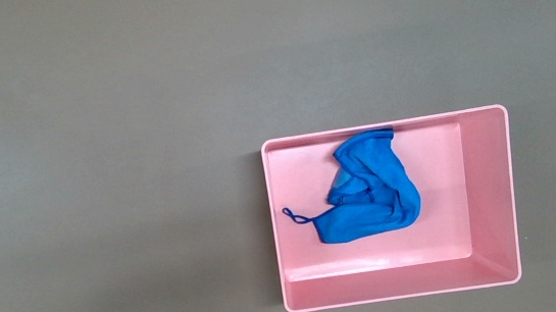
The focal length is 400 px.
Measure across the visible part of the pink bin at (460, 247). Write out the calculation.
True span: about 33.3 cm
Opposite edges: (274, 227), (513, 192)
Span in the image = sqrt((513 - 274)^2 + (227 - 192)^2) = 242 px
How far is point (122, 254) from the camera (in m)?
0.652
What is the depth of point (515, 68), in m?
0.589
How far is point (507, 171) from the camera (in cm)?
51.7
